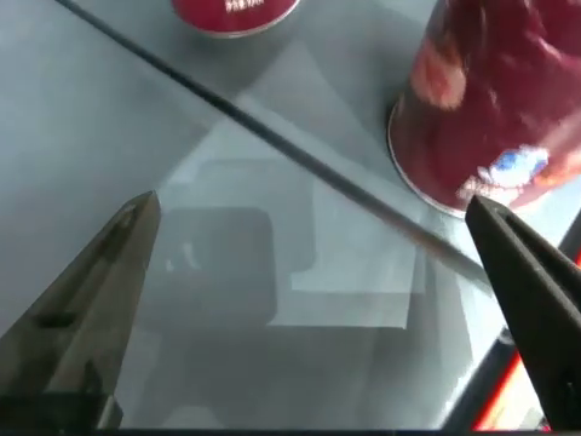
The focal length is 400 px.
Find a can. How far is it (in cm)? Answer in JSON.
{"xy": [229, 18], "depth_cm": 18.2}
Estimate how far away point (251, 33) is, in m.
0.193
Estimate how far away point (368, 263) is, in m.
0.154
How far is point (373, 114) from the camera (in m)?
0.175
